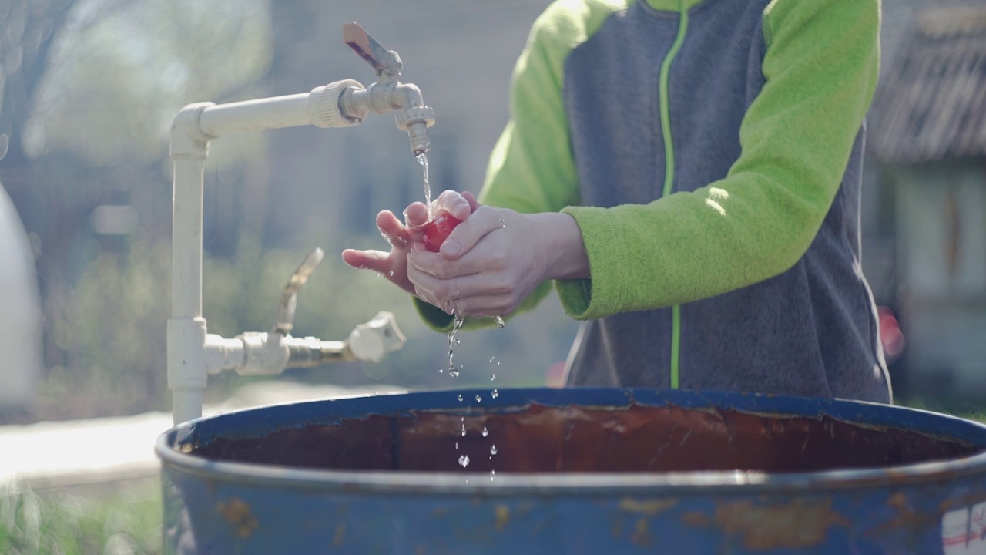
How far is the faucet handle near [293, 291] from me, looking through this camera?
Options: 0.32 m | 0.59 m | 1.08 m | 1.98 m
1.08 m
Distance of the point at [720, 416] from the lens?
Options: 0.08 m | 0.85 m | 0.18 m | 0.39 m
0.85 m
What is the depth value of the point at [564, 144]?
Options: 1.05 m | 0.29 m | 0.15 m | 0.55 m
1.05 m
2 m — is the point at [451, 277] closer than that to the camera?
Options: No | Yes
Yes
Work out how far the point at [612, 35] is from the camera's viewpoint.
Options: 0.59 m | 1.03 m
1.03 m
